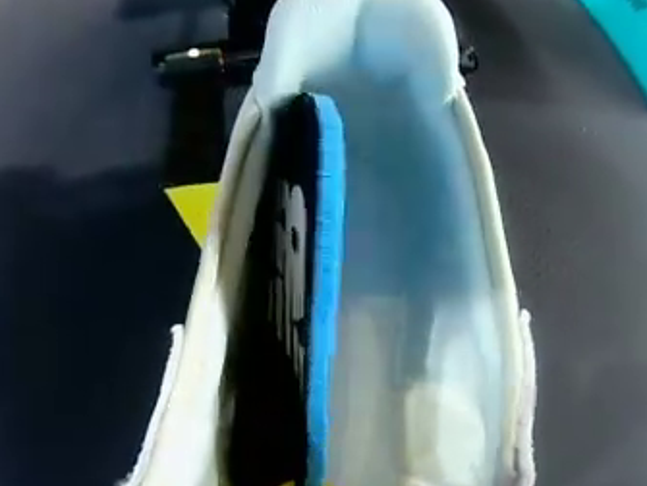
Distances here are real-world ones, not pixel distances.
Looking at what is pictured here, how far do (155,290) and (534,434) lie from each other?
19.4 cm

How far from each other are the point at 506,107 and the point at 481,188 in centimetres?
15.7

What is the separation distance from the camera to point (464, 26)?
0.821 ft

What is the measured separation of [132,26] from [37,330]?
22.6 cm

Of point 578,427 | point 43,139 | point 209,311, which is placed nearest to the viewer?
point 209,311

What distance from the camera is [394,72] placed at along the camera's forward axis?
103 mm

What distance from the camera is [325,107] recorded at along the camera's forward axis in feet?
0.290

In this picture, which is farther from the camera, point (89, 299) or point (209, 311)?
point (89, 299)

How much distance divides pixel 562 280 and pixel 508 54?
161 mm

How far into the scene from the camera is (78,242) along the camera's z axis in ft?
0.622

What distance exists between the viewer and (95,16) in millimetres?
262

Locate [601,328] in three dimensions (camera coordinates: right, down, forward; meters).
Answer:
(0.150, 0.037, 0.178)

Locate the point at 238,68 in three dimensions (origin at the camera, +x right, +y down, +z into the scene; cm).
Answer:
(-3.3, -7.4, 15.5)

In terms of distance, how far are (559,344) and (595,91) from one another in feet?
0.649

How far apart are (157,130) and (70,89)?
9.4 centimetres

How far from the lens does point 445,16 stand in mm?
86

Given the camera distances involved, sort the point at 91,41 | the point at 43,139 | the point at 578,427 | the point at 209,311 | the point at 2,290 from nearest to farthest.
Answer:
the point at 209,311 → the point at 578,427 → the point at 2,290 → the point at 43,139 → the point at 91,41

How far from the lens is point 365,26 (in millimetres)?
91

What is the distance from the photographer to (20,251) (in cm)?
18.9

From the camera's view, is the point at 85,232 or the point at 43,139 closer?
the point at 85,232

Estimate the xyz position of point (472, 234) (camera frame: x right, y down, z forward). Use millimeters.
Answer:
(41, -4, 109)

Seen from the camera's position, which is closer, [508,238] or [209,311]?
[209,311]

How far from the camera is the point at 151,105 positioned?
0.723 feet
